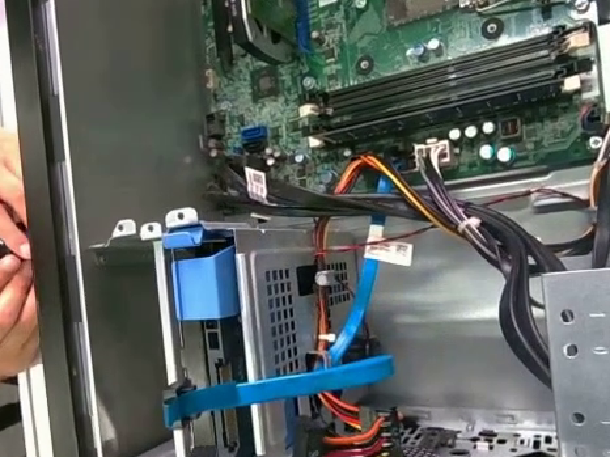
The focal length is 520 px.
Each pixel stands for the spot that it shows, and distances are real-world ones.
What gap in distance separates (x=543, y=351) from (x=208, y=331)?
0.132 m

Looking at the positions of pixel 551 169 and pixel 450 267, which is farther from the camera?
pixel 450 267

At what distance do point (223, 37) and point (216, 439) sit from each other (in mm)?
276

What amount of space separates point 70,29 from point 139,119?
6.4cm

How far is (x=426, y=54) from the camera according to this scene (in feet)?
1.048

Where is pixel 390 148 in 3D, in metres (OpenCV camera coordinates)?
(0.048, -0.045, 0.303)

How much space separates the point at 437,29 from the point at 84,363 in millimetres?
268

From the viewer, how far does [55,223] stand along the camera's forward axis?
23.7 centimetres

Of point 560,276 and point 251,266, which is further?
point 251,266

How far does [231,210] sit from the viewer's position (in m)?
0.376

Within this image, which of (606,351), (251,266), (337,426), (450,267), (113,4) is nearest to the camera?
(606,351)

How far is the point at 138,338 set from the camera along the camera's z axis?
0.921 feet

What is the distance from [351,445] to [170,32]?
0.293 m

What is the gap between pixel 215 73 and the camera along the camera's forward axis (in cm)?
38.6

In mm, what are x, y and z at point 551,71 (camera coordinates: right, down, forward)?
(128, -82, 284)

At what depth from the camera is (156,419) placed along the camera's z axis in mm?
285

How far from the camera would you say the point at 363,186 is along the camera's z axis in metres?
0.319

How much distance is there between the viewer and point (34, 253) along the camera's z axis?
24.1 cm

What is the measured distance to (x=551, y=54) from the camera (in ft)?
0.930

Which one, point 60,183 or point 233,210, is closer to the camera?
point 60,183

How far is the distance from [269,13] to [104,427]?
24.4 cm

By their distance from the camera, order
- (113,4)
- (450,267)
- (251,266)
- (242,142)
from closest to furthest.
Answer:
(251,266), (113,4), (450,267), (242,142)

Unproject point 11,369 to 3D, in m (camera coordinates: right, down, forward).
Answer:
(-0.285, 0.137, 0.477)
